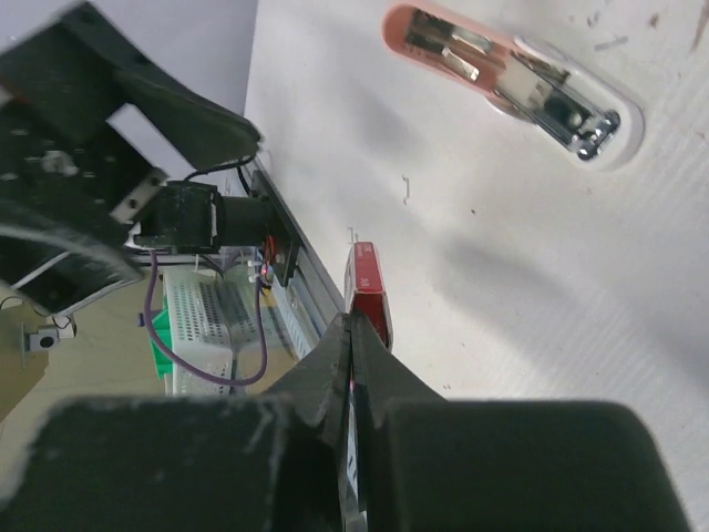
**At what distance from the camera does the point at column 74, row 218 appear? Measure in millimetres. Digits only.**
221

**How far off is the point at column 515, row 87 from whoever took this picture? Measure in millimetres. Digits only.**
178

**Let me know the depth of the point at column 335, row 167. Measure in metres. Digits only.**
0.385

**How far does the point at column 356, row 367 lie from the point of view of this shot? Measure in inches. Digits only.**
3.7

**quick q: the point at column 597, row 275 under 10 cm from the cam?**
no

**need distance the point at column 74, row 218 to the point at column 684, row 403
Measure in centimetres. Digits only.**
27.6

